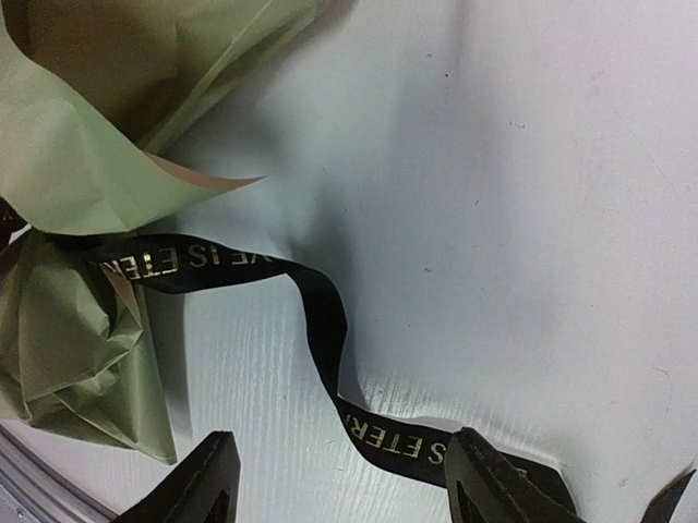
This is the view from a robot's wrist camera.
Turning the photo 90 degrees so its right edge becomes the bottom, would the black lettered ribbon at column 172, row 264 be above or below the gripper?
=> above
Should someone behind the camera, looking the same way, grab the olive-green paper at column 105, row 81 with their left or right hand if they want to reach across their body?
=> right
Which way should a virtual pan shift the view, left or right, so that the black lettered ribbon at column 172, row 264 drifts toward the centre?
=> left
